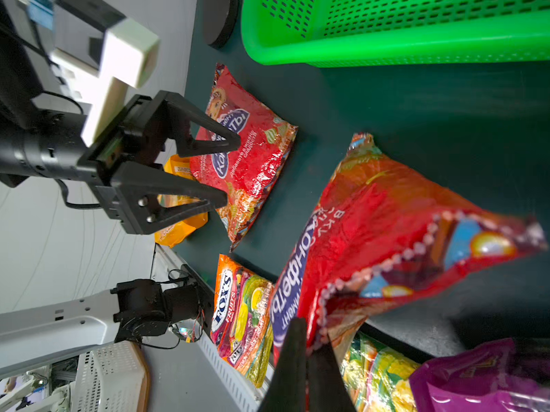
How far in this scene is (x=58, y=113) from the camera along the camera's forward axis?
0.690 feet

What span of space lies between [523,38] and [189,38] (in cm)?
74.2

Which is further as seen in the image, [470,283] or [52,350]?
[52,350]

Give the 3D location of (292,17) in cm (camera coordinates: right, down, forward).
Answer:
(2.4, -22.8, 29.5)

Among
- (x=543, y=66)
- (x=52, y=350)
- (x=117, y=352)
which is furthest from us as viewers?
(x=117, y=352)

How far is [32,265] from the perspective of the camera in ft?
1.994

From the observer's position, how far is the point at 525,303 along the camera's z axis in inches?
6.12

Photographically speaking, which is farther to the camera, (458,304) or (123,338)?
(123,338)

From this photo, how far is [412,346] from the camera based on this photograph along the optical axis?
20.8 centimetres

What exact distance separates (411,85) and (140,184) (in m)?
0.271

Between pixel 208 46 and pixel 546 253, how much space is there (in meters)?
0.686

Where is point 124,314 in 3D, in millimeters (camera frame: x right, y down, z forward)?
(-232, 158, 391)

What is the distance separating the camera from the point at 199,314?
1.581ft

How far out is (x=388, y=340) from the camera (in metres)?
0.224

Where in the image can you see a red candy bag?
(393,231)

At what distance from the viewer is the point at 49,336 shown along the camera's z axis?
34.6 cm

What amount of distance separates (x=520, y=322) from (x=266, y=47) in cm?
33.6

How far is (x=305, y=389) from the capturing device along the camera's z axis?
62 mm
